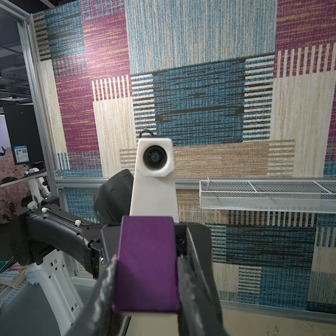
the wedge near x=146, y=262 depth value (centimetres): 9
